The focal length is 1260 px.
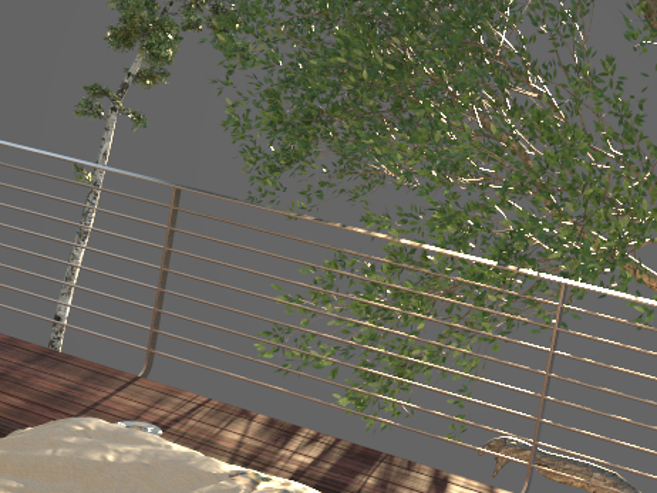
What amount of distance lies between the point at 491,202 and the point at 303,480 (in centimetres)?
343

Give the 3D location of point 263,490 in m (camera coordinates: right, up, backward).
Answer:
(-0.12, -0.47, -2.55)

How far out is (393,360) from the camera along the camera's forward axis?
8.57 meters

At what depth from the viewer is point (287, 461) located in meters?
4.48

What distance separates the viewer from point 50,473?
254 cm

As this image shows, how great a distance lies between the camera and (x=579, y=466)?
12.5m

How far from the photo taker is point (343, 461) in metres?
4.55

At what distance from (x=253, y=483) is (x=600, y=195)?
15.2 feet

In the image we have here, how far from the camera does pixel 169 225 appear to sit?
16.9ft

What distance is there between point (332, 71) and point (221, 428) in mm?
5598

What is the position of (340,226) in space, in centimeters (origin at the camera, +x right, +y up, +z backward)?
(5, 8, -477)

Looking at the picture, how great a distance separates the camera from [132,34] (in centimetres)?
2493

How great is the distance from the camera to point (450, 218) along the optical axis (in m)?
7.47

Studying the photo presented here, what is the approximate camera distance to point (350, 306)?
8989 millimetres

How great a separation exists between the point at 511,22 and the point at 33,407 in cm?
453

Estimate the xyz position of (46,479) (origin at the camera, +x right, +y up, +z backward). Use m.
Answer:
(-0.51, -0.43, -2.53)
